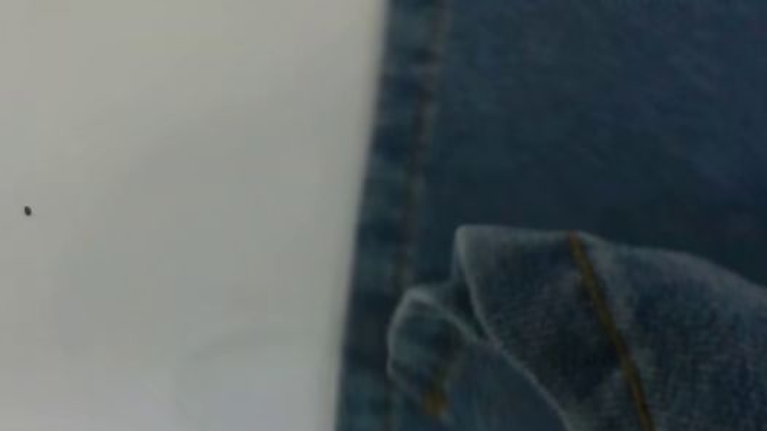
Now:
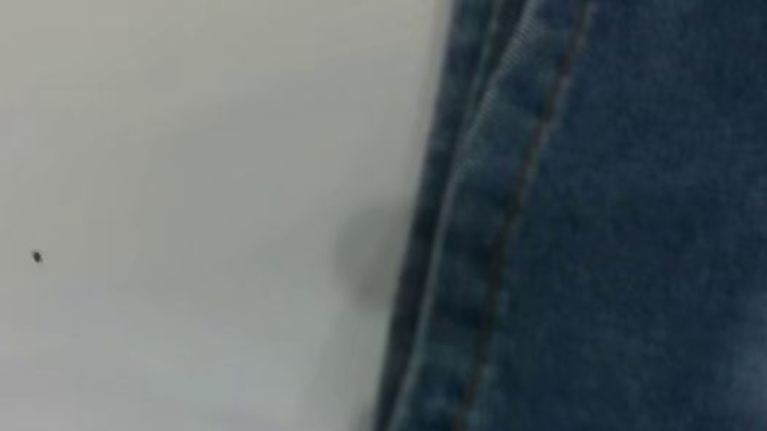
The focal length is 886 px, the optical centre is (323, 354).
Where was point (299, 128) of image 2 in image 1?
[272, 96]
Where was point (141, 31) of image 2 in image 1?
[132, 25]
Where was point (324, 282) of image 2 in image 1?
[299, 225]
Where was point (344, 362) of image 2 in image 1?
[319, 292]
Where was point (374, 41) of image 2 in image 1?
[333, 19]
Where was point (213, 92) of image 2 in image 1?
[197, 71]
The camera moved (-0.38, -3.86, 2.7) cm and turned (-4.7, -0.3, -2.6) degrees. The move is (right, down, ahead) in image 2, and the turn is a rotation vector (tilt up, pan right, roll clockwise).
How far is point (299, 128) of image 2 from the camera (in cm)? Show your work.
In image 1: (272, 96)
Lens distortion: small
Corrected for the turn = (272, 96) rotated by (4.7, 0.3, 2.6) degrees = (289, 13)
Parallax in y = 13 − 128 = -115 px
Pixels from centre = 13 − 354 = -341 px
Depth = (focal length × move down − pixels from centre × move ahead) ÷ parallax = (886 × (-3.86) − (-341) × 2.7) ÷ (-115) = (-3419.96 − (-920.7)) ÷ (-115) = -2499.26 ÷ (-115) = 21.7 cm
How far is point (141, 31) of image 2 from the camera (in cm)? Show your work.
In image 1: (132, 25)
Lens distortion: small
Corrected for the turn = (132, 25) rotated by (4.7, 0.3, 2.6) degrees = (148, -69)
Parallax in y = -69 − 31 = -100 px
Pixels from centre = -69 − 354 = -423 px
Depth = (focal length × move down − pixels from centre × move ahead) ÷ parallax = (886 × (-3.86) − (-423) × 2.7) ÷ (-100) = (-3419.96 − (-1142.1)) ÷ (-100) = -2277.86 ÷ (-100) = 22.8 cm
